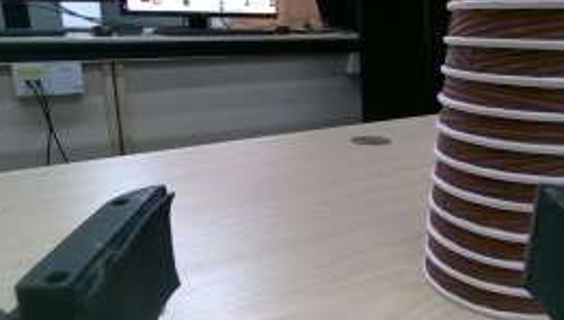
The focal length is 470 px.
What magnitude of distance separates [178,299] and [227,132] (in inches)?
53.39

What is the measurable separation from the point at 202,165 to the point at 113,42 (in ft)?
3.157

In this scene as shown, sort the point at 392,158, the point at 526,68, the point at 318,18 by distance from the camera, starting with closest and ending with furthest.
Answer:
the point at 526,68 < the point at 392,158 < the point at 318,18

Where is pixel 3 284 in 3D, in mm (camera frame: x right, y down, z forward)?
(-154, 69, 263)

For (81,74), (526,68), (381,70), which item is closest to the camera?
(526,68)

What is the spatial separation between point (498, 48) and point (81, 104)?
134.1cm

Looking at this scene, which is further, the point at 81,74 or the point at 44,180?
the point at 81,74

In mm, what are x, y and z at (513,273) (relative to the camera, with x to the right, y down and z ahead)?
(108, 53, 211)

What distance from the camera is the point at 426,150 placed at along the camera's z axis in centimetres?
52.7

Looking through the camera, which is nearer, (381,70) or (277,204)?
(277,204)

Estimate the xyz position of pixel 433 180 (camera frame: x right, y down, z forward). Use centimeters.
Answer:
(8.0, 1.1, 24.5)

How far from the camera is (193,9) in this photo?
1.783m

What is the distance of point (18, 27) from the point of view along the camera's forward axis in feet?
5.430

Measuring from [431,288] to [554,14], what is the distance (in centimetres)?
14.6

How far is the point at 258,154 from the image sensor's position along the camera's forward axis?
51.1 centimetres

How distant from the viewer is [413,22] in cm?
148.3

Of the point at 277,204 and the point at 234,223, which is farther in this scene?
the point at 277,204

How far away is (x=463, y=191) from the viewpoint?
0.722 feet

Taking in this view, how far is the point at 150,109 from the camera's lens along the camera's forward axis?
4.771ft

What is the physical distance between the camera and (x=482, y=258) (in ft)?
0.710

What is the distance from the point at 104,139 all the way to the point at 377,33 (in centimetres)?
93.9

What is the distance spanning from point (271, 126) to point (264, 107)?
0.074 m

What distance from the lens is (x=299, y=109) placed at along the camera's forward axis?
5.515 feet
